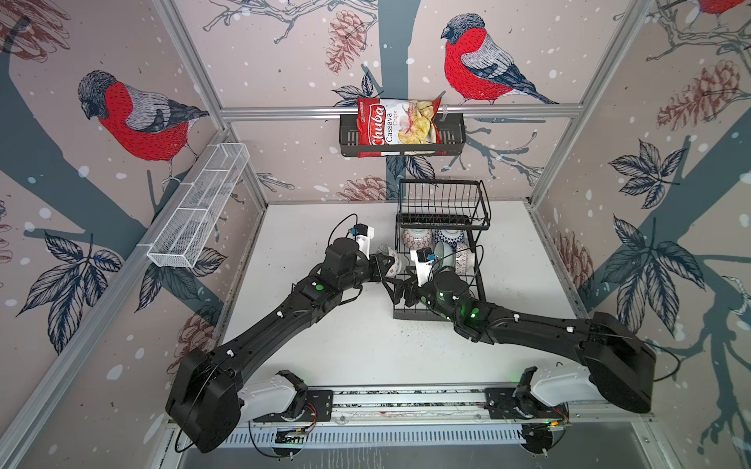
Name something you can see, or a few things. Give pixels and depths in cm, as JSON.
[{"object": "aluminium base rail", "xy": [393, 406], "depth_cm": 75.9}, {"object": "red cassava chips bag", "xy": [380, 122], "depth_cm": 88.3}]
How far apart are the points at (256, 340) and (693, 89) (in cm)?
100.1
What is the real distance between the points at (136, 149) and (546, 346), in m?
0.958
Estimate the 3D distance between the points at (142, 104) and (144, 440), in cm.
79.1
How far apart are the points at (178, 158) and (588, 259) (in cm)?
129.5
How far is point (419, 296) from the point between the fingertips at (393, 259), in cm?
12.9
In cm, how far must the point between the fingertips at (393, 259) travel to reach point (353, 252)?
20.6
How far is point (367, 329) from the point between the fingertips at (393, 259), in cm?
26.8
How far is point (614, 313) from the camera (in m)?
0.843
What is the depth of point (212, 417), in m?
0.388
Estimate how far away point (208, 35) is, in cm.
78.2
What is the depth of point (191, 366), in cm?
41.1
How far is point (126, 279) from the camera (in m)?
0.586
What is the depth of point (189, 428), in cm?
40.5
